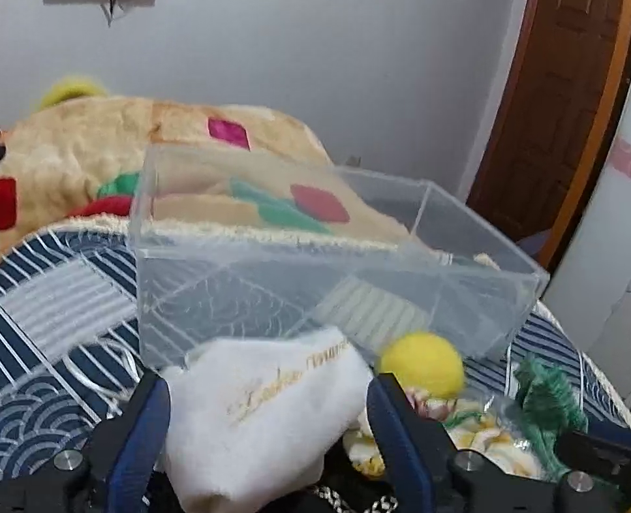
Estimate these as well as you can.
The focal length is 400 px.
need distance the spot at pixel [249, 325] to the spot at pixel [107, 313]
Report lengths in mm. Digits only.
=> 90
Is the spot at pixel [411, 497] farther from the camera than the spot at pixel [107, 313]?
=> Nope.
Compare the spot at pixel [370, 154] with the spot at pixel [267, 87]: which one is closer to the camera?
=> spot at pixel [267, 87]
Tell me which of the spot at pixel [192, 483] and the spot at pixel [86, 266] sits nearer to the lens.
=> spot at pixel [192, 483]
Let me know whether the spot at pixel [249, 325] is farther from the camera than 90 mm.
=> Yep.
